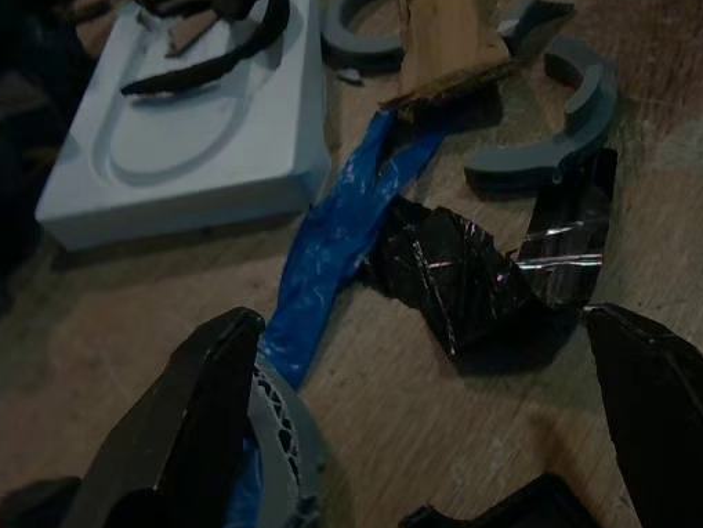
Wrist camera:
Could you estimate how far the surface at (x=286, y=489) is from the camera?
About 13.5 cm.
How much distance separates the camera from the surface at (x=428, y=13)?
I'd estimate 22.7 cm.
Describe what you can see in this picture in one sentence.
In dim light, a cluttered wooden surface holds a white block with a rounded groove, curved grey pieces, a tan piece with a ragged edge, and strips of blue and shiny black plastic, with dark gripper fingers in the foreground.
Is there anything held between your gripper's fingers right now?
No, your fingers are open and nothing is gripped between them.
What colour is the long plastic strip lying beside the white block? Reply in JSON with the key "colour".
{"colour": "blue"}
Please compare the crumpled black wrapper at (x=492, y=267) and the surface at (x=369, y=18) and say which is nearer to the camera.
The closer one is the crumpled black wrapper at (x=492, y=267).
